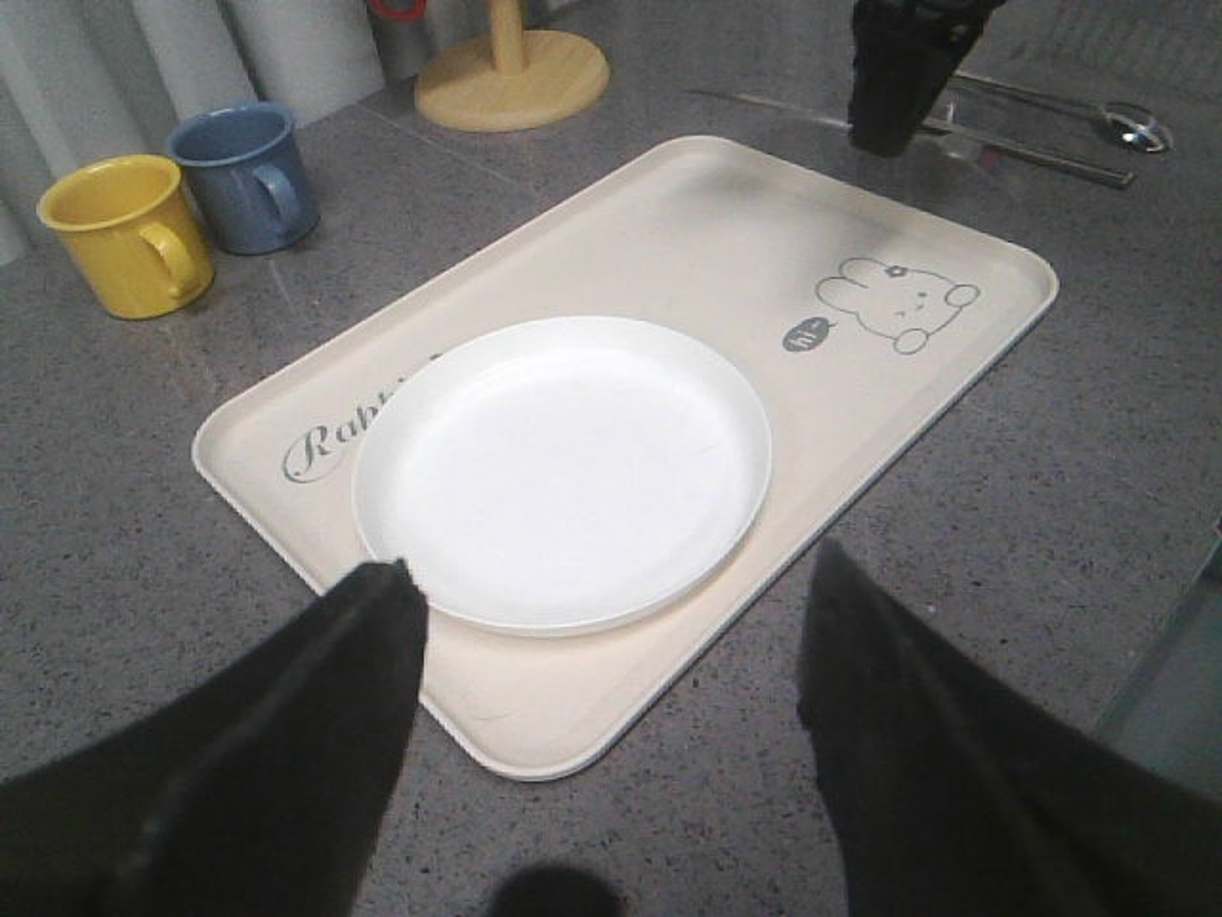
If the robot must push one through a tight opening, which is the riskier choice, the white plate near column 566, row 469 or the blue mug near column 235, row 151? the white plate
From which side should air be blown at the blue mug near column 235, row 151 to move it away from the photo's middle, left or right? right
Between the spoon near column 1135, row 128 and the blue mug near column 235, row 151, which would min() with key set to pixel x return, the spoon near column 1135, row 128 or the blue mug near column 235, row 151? the blue mug
